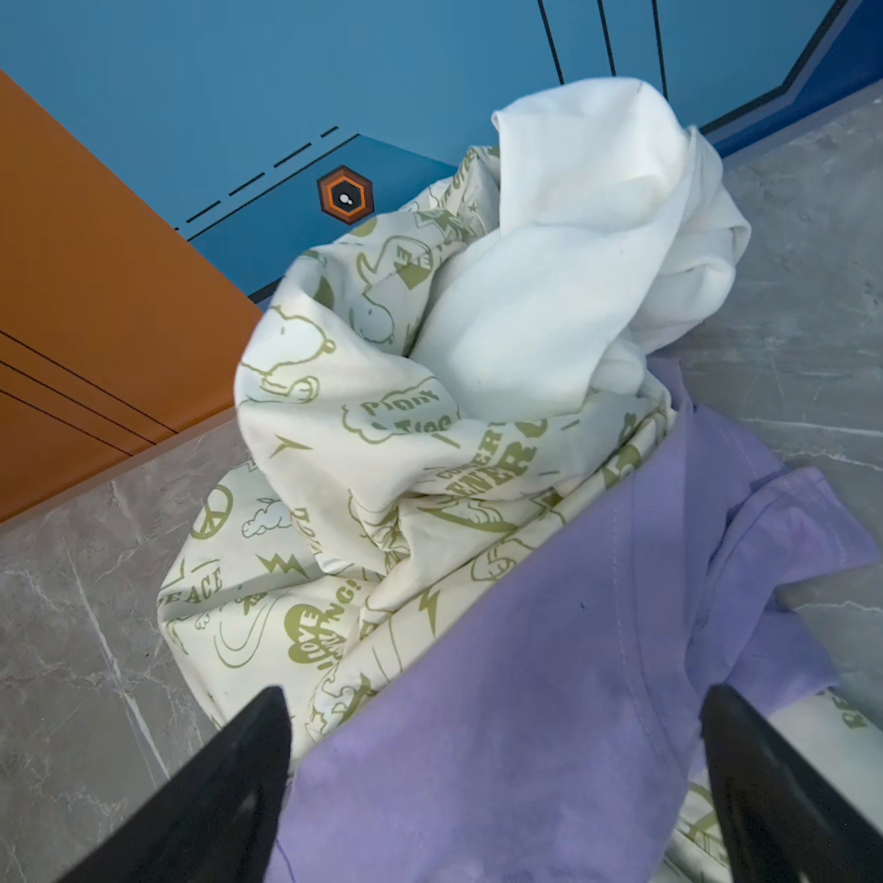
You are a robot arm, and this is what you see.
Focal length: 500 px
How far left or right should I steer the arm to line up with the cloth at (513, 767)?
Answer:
From here, 0.3 inches to the right.
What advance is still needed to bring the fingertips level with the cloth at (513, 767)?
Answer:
Approx. 1.2 inches.
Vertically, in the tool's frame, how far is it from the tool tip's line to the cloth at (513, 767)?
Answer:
The cloth at (513, 767) is 2.6 inches down.
